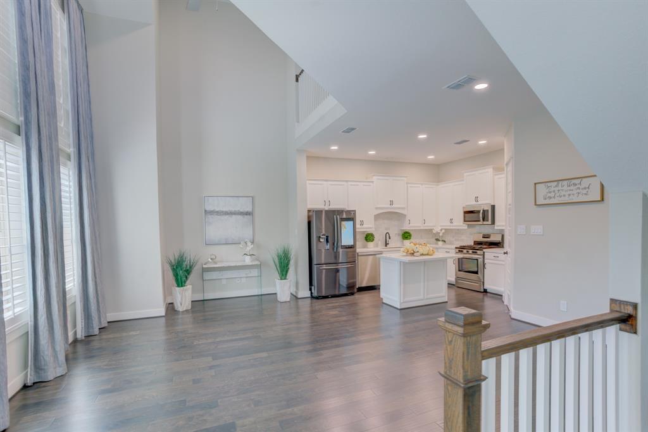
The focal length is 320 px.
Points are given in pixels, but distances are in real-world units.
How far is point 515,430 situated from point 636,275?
1.31 m

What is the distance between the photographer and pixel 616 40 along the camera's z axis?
1.29 meters

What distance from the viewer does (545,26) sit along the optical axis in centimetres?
138

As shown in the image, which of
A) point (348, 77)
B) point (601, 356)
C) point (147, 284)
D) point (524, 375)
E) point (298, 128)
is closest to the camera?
point (524, 375)

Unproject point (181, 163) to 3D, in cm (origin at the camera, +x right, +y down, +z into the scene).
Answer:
(-259, -95, 579)

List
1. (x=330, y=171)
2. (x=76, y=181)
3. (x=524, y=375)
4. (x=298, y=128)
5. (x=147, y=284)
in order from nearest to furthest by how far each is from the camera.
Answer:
(x=524, y=375)
(x=76, y=181)
(x=147, y=284)
(x=298, y=128)
(x=330, y=171)

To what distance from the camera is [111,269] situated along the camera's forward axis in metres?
4.63

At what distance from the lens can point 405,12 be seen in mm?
2180

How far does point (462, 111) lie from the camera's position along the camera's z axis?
402cm

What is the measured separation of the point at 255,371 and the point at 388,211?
5094mm

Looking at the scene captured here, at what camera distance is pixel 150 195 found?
481 centimetres

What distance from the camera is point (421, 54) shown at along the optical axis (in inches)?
105

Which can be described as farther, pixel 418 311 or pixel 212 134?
pixel 212 134

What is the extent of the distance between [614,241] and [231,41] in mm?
6550

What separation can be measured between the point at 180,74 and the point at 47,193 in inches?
145

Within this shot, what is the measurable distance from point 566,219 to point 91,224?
19.9 ft

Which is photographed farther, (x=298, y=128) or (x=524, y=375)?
(x=298, y=128)

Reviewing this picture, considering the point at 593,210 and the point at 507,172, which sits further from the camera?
the point at 507,172

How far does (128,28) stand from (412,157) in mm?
5592

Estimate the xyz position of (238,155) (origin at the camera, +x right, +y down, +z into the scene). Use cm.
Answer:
(-167, -117, 617)

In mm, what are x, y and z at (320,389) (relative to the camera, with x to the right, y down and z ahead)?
(-30, 1479, 2703)

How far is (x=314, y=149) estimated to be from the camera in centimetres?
609

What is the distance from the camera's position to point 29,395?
8.89ft
